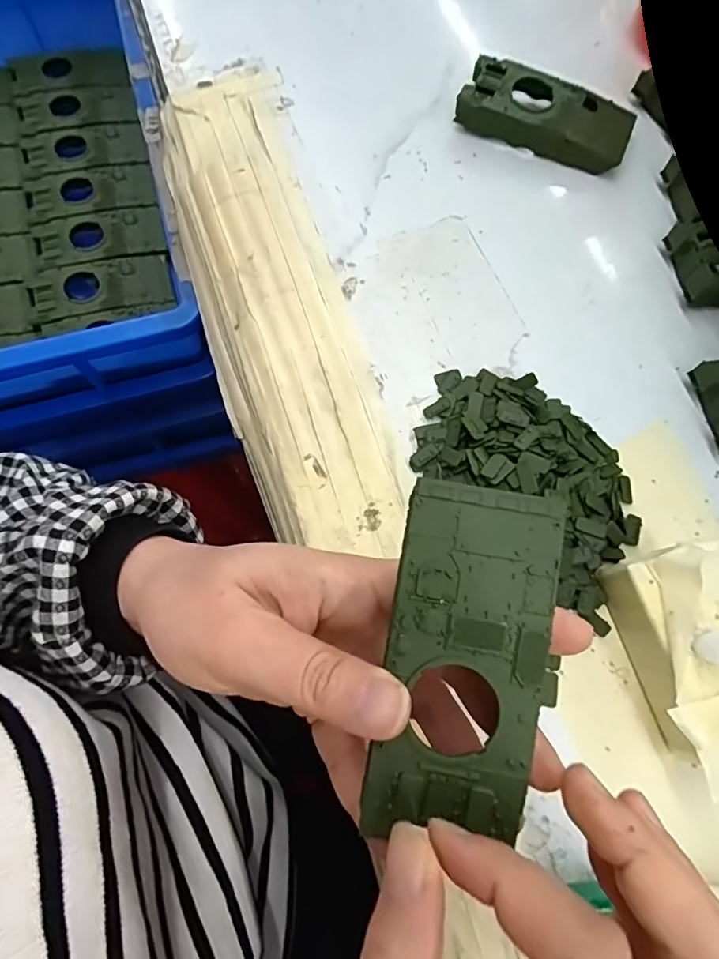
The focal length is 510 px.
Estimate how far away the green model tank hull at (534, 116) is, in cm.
31.7
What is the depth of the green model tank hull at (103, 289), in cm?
39.3
